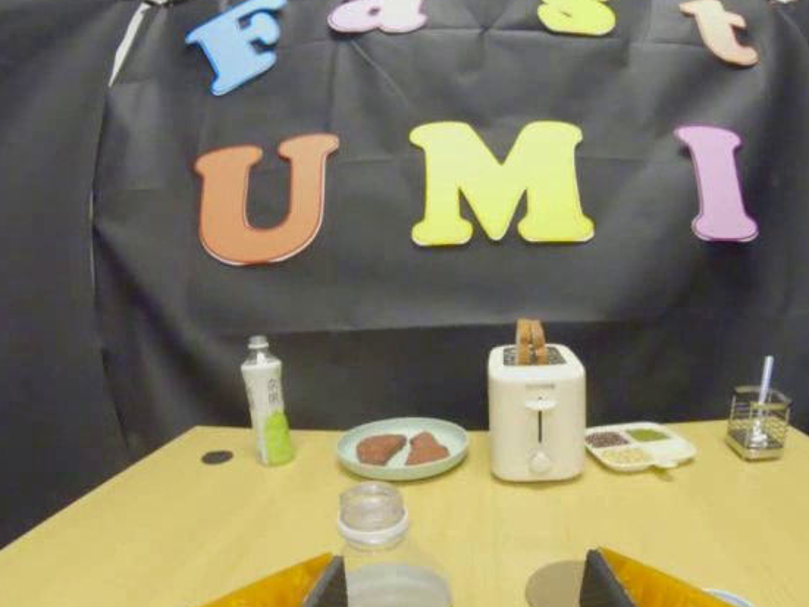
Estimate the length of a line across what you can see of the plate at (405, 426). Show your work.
Real size ~ 19.7 cm
Opposite edges: (336, 449), (467, 449)
Size in pixels = 467 - 336 = 131 px
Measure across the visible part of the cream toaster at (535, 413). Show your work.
Real size ~ 11.7 cm
Opposite edges: (490, 414), (585, 412)
Size in pixels = sqrt((585 - 490)**2 + (414 - 412)**2) = 95 px
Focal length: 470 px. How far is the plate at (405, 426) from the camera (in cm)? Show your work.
Distance = focal length * real size / size in pixels = 470 * 19.7 / 131 = 70.7 cm
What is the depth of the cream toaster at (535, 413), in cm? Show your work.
Distance = focal length * real size / size in pixels = 470 * 11.7 / 95 = 57.9 cm
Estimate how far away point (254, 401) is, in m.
0.630
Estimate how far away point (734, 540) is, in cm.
39.6
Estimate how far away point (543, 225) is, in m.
0.840
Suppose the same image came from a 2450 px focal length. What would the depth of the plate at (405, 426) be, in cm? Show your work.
Distance = focal length * real size / size in pixels = 2450 * 19.7 / 131 = 368.4 cm
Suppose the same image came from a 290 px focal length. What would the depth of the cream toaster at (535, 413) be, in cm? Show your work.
Distance = focal length * real size / size in pixels = 290 * 11.7 / 95 = 35.7 cm
